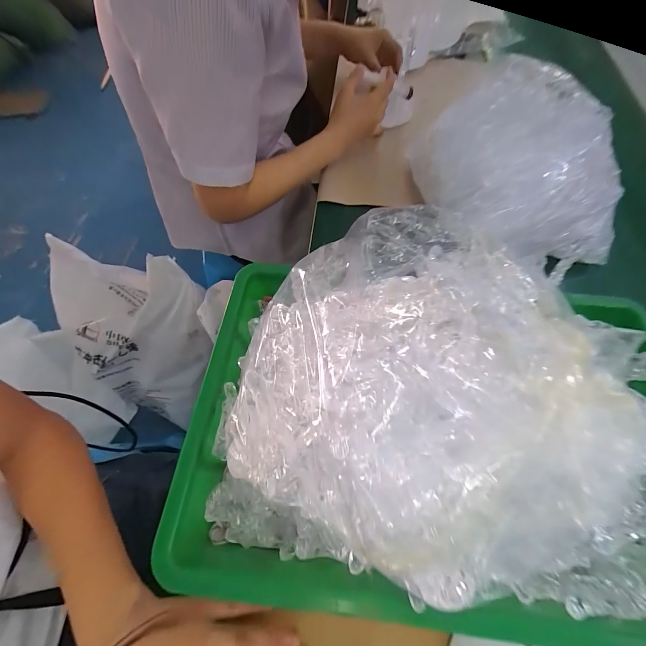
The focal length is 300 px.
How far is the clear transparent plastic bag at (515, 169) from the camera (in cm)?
39.5
